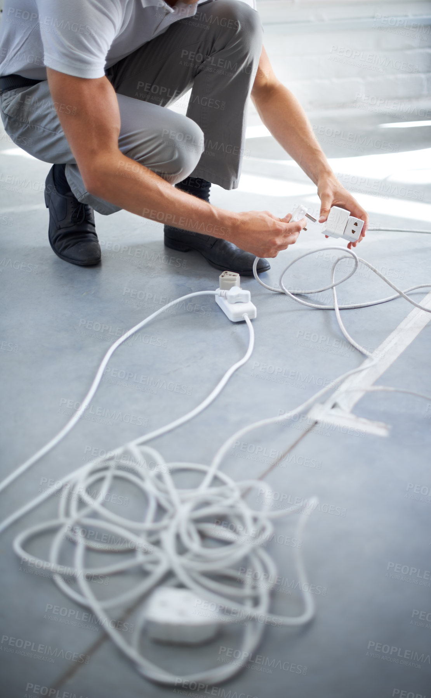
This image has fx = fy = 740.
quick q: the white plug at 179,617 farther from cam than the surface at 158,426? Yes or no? No.
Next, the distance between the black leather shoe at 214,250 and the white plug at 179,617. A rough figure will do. 0.9 m.
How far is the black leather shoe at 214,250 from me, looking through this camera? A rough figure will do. 1.5 m.
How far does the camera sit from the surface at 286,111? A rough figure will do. 1.5 m.
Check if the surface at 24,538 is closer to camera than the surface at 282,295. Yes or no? Yes.
